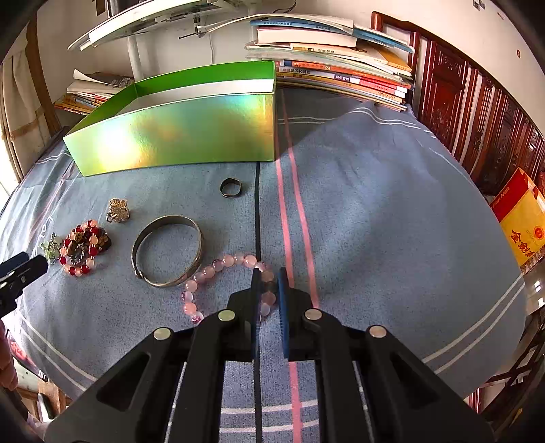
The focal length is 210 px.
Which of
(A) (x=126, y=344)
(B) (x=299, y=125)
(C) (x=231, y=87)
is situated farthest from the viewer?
(C) (x=231, y=87)

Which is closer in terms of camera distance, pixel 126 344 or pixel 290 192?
pixel 126 344

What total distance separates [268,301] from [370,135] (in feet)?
0.79

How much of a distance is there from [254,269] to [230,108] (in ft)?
0.42

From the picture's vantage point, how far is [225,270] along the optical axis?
13.2cm

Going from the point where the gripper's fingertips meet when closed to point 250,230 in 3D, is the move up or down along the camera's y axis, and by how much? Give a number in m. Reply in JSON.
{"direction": "up", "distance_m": 0.030}

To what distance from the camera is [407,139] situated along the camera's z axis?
244mm

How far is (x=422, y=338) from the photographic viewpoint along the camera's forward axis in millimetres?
95

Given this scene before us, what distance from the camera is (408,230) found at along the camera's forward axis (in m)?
0.15

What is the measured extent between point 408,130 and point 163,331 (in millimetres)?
383

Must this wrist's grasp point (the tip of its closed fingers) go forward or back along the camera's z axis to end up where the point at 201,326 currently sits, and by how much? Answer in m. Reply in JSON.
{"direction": "back", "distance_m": 0.061}

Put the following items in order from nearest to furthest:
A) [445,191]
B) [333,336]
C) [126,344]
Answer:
[333,336]
[126,344]
[445,191]

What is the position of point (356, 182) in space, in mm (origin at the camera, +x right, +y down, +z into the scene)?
(81, -36, 182)

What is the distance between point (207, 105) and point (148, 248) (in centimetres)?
12.5

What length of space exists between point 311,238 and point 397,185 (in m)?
0.12

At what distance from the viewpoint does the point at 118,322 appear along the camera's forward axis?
104 millimetres

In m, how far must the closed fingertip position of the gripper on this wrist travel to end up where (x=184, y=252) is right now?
0.06

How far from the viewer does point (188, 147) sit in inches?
7.27

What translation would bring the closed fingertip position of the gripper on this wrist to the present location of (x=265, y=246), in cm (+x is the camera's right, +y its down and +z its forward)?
(-0.4, -1.9, 1.4)

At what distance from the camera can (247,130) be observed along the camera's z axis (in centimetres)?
17.2

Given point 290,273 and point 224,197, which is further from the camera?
point 224,197

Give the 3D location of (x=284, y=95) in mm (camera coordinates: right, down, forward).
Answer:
(26, -215, 312)

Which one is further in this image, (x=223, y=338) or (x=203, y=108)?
(x=203, y=108)

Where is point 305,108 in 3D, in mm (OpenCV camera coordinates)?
(54, -169, 279)

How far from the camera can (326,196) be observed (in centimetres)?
17.1

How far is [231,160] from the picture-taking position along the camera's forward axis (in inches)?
7.83

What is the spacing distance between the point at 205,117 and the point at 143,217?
4.04 inches
